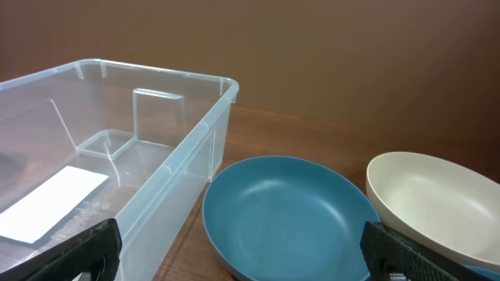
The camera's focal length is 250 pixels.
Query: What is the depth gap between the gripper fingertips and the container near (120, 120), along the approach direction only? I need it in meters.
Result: The container near (120, 120) is 0.35 meters ahead.
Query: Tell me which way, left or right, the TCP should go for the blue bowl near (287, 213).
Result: Hmm, right.
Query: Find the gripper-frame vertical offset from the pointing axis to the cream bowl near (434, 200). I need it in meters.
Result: It's 0.17 meters down.
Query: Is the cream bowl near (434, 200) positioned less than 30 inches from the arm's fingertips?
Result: yes
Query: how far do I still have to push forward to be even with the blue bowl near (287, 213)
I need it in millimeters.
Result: Looks like 196 millimeters.
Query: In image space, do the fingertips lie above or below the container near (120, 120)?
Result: In the picture, the fingertips are below the container near (120, 120).
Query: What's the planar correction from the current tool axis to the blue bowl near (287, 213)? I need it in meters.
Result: The gripper should go 0.05 meters to the right and 0.16 meters down.
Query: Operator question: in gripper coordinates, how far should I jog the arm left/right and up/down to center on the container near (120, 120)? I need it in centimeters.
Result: Aligning the claw with the container near (120, 120) in gripper coordinates takes 23 centimeters to the left and 8 centimeters down.
